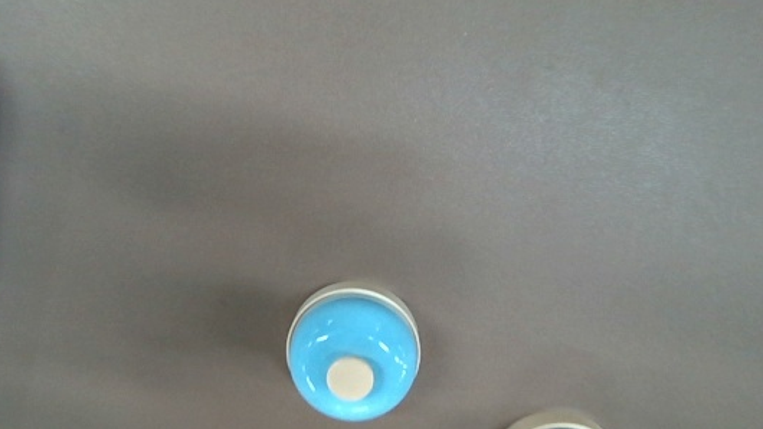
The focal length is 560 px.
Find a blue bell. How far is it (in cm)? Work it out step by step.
Position in the image: (353, 353)
Endpoints: (331, 417), (373, 291)
Size in pixels = √((373 - 331)² + (417 - 291)²) = 133 px
Actual size ≈ 5.9 cm
Distance from the camera = focal length × actual size / size in pixels = 560 × 5.9 / 133 = 24.8 cm
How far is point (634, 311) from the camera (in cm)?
25.8
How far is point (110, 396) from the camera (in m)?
0.30
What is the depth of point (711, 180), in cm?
24.0
